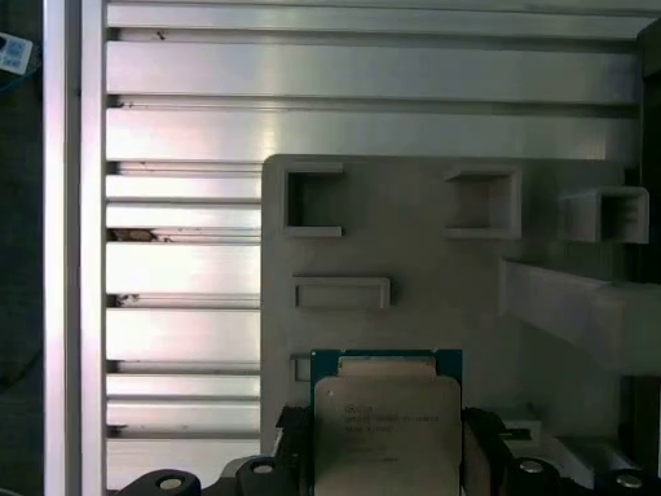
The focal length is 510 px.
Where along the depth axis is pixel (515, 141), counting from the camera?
about 0.298 meters
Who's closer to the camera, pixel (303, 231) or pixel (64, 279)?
pixel (303, 231)
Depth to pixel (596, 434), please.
about 0.303 meters
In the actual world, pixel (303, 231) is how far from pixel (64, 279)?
about 0.154 meters
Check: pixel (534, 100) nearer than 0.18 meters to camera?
no
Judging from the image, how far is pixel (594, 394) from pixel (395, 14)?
about 0.256 meters
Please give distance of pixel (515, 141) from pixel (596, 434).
about 0.183 meters
